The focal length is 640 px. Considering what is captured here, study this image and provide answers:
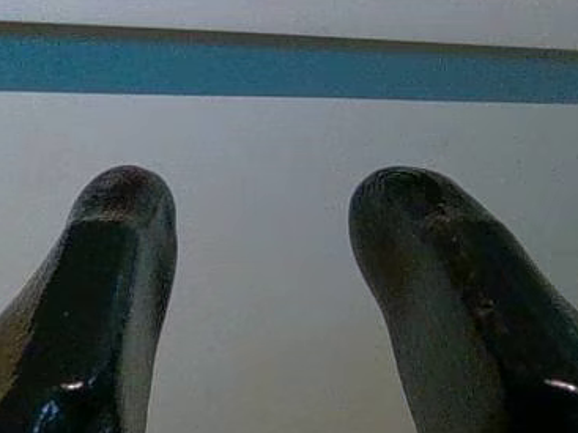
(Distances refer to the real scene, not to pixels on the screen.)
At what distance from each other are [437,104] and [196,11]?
164mm

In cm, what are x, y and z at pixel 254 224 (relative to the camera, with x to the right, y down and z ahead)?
(-2.3, 0.5, 42.1)

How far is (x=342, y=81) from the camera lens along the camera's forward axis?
37.8 centimetres

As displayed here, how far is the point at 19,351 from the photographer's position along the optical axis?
6.2cm

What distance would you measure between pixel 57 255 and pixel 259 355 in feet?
1.388

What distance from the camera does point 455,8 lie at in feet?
1.167

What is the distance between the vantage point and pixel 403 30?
355 millimetres

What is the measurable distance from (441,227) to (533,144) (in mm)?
381

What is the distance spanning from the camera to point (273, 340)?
47.9cm

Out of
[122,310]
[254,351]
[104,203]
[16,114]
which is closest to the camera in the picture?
[122,310]

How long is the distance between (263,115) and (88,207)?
30.1 cm

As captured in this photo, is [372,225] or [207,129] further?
[207,129]

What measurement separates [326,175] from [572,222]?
0.630 feet

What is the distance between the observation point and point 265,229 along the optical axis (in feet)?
1.394

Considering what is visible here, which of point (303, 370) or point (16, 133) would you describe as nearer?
point (16, 133)

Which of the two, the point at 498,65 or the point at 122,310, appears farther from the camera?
the point at 498,65

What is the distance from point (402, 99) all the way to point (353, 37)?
62 mm

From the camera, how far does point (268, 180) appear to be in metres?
0.405

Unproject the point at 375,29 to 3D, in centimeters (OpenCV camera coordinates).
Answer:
(4.7, -10.3, 35.0)

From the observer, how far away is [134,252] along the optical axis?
0.075 metres

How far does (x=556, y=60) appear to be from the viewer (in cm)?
40.3

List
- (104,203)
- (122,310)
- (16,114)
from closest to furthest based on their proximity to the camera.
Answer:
(122,310)
(104,203)
(16,114)

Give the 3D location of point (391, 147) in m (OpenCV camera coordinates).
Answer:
(0.064, -0.044, 0.411)
